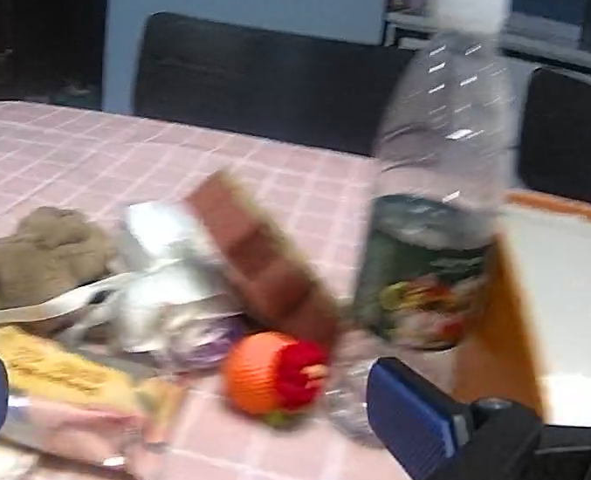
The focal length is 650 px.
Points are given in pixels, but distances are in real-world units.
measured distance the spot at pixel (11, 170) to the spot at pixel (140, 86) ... 29 centimetres
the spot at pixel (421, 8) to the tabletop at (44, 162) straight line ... 201 centimetres
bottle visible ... Yes
